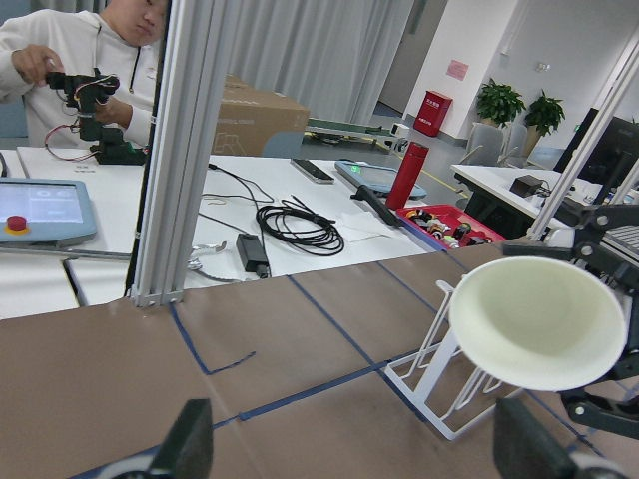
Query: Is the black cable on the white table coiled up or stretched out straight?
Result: Mostly coiled up
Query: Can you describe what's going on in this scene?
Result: This is an indoor workspace seen from a low camera, with a brown-covered surface marked by blue tape lines in front and white tables behind it. On the right, a black gripper is by a pale, round dish-like object and a white wire rack. At the upper left, a person in a white top is handling a black mechanical device, and there are cables, a cardboard box and potted plants further back.
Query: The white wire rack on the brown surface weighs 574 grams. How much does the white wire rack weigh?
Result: 574 grams
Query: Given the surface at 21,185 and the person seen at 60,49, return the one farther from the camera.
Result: The person seen at 60,49.
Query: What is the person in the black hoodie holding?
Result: The person's top is white, not black, and they are handling a black mechanical device.
